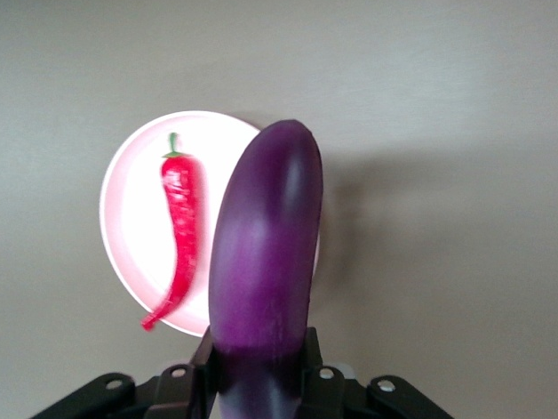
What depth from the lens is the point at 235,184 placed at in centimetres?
12.5

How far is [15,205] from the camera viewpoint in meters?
0.366

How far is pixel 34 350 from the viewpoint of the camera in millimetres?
404

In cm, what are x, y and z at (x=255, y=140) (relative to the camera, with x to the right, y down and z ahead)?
(-0.9, -2.7, 13.3)

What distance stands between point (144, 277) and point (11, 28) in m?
0.265

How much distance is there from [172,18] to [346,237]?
9.08 inches

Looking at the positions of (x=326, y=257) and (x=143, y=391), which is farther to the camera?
(x=326, y=257)

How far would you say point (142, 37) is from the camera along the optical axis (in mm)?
295

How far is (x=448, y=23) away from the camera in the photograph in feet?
0.770

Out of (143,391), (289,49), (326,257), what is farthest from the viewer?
(326,257)

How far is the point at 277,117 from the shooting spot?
27.7cm

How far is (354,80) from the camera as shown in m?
0.257

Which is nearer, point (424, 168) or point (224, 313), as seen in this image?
point (224, 313)

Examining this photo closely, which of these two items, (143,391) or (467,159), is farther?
(467,159)

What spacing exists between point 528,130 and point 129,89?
317 mm

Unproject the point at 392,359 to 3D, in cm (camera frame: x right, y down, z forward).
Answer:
(9.8, 12.9, 29.2)

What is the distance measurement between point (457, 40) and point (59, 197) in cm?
37.8

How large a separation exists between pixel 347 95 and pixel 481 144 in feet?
0.334

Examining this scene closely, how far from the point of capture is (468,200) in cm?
25.2

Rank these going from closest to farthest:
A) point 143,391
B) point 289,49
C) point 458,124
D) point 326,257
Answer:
point 143,391 < point 458,124 < point 289,49 < point 326,257

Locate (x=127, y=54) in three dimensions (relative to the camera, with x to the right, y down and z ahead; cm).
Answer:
(-13.2, -13.5, 30.1)

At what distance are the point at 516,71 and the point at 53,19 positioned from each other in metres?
0.382

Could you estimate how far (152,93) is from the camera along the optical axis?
30.2cm
